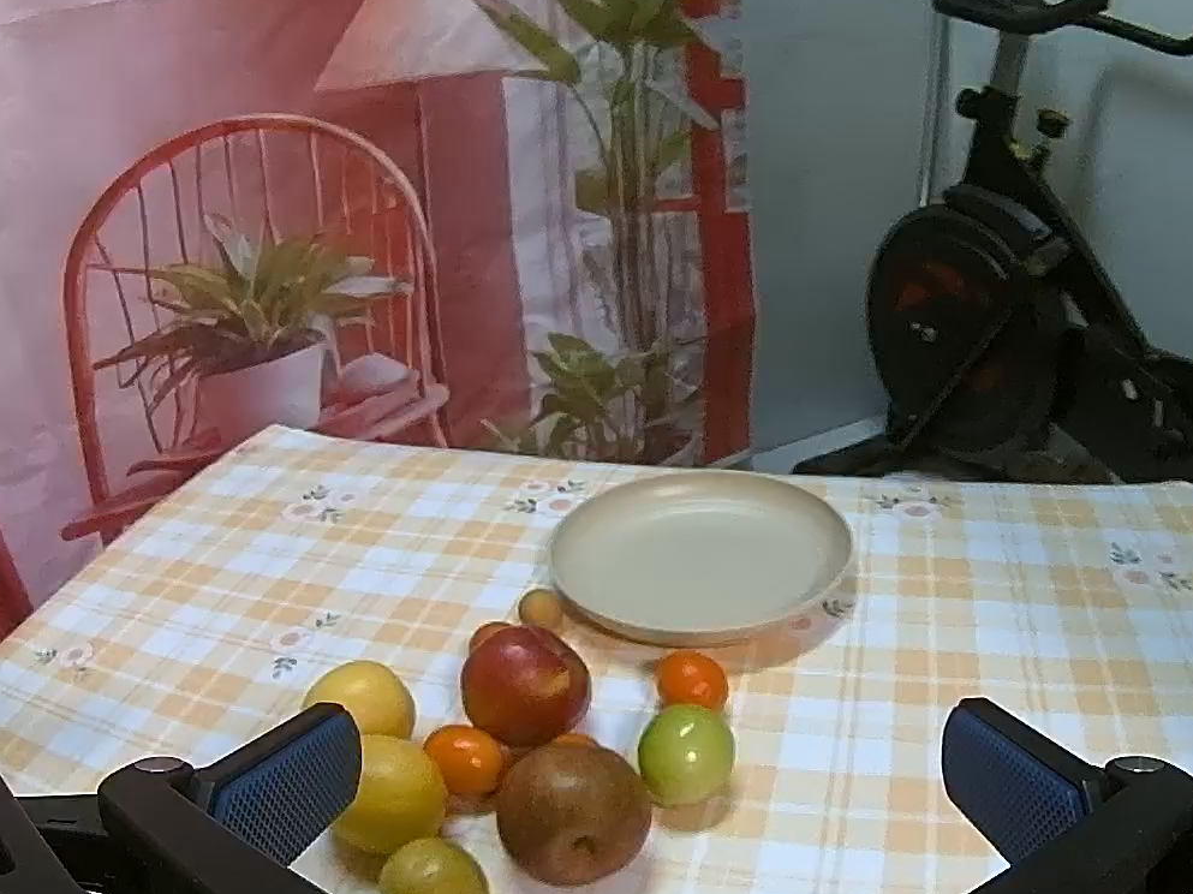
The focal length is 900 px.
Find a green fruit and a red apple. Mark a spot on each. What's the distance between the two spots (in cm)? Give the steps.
Green fruit: pixel (685, 752), depth ≈ 39.5 cm
Red apple: pixel (523, 684), depth ≈ 42.3 cm
Gap in the image plane ≈ 8.1 cm
Depth gap = 42.3 - 39.5 = 2.8 cm
Straight-line distance = sqrt(gap in the image plane^2 + depth gap^2) = sqrt(8.1^2 + 2.8^2) = 8.6 cm
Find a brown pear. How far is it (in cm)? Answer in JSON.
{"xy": [574, 814], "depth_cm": 35.5}
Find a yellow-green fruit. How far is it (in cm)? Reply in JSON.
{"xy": [435, 889], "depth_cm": 33.2}
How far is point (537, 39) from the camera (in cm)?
92.6
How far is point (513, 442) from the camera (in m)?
1.12
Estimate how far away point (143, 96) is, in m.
0.68
